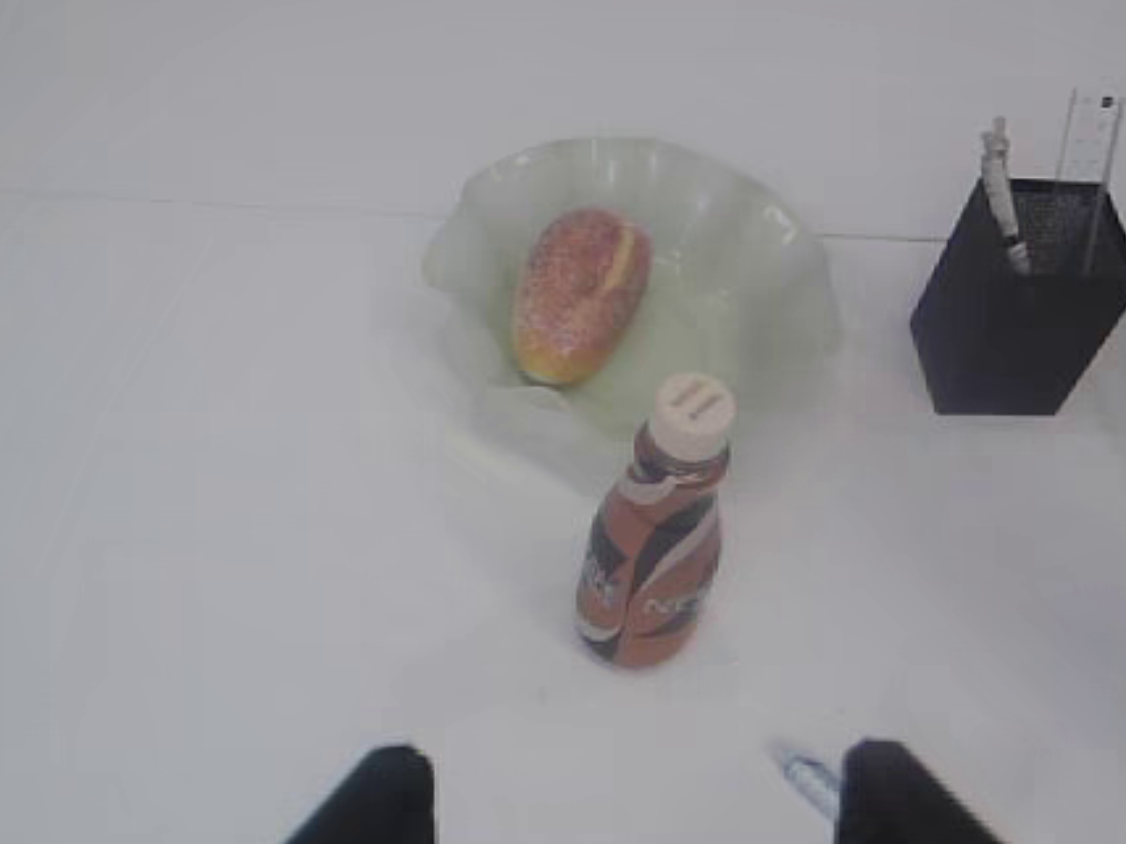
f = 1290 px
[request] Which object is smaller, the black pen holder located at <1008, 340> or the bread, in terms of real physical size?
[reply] bread
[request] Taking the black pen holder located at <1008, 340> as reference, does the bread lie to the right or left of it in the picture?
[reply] left
